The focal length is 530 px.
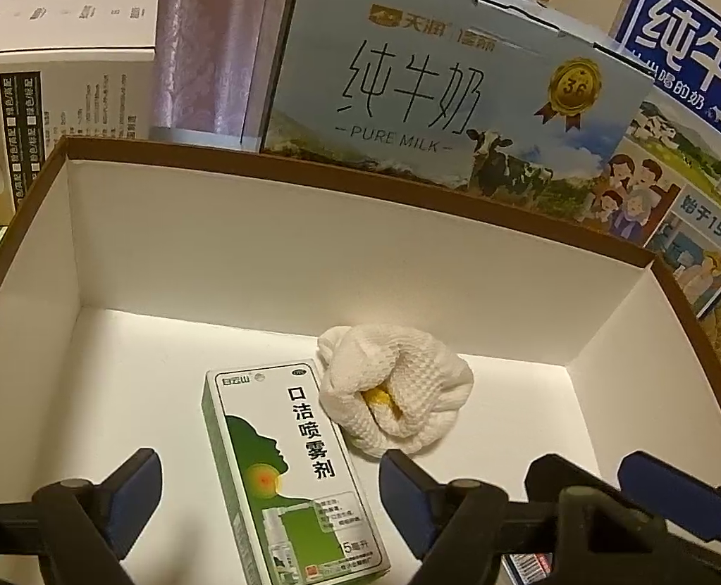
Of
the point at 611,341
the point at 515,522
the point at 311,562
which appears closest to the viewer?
the point at 515,522

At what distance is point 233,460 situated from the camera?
0.710 feet

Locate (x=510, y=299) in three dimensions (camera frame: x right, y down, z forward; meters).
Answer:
(0.092, 0.003, 0.312)

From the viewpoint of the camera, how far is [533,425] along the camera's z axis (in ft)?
1.07

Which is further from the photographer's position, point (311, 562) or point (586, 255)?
point (586, 255)

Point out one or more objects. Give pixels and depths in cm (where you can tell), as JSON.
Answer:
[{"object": "white-and-tan carton", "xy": [5, 110], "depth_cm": 24.3}, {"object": "green-and-white spray carton", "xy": [294, 483], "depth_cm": 21.8}, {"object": "light-blue milk case", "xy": [428, 89], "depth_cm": 31.7}, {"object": "bundled white cloth", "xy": [392, 392], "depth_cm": 25.7}, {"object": "small blue-and-red packet", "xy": [533, 568]}]

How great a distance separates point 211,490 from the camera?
233mm

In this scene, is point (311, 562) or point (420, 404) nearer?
point (311, 562)

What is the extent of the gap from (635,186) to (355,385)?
0.36 metres

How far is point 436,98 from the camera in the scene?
0.32 meters

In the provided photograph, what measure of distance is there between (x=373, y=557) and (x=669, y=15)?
45.8cm

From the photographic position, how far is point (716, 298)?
0.46 meters

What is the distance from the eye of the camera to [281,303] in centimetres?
29.3

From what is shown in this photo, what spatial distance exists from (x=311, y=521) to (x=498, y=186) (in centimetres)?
28.4

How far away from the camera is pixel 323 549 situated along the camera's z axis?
200mm

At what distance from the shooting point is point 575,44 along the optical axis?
1.009 feet

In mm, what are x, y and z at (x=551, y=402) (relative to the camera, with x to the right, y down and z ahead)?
(136, 74, 347)

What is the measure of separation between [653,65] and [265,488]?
1.453ft
